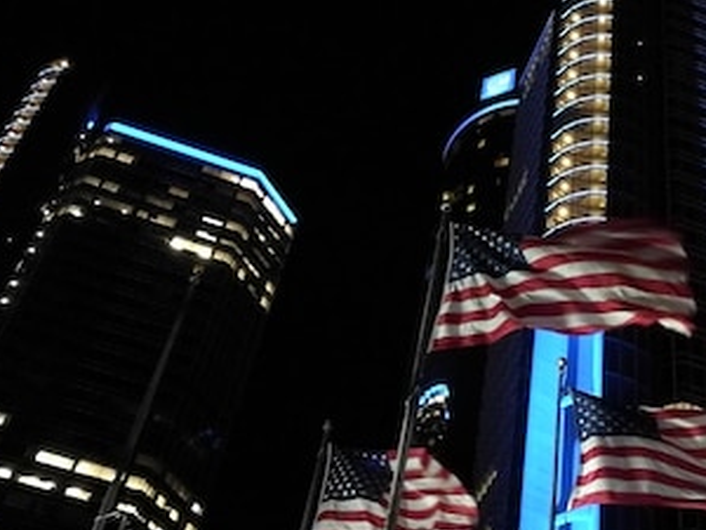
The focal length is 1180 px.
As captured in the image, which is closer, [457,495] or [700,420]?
[700,420]

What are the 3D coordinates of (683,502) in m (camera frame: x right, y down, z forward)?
(5.40, 3.89, 18.71)

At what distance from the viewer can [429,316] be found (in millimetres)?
21668

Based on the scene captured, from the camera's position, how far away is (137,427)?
2214 centimetres

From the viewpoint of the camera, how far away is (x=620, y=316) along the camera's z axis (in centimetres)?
2034

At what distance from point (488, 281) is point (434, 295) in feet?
4.04

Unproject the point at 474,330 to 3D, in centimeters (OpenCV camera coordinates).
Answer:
(218, 119, 2105)

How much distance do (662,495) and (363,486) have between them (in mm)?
6753

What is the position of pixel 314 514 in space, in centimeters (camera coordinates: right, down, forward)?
(-80, 518, 2443)

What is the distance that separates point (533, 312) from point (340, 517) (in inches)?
231

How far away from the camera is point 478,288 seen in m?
21.3

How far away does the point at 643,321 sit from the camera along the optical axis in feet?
65.8

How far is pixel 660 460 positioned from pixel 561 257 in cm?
408

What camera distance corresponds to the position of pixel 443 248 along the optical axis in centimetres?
2205

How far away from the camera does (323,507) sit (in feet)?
76.5

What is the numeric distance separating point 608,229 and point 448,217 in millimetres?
3084

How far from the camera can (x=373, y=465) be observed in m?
24.1

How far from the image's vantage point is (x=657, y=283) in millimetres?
20458

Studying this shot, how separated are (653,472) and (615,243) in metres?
4.24

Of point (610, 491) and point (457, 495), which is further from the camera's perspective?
point (457, 495)
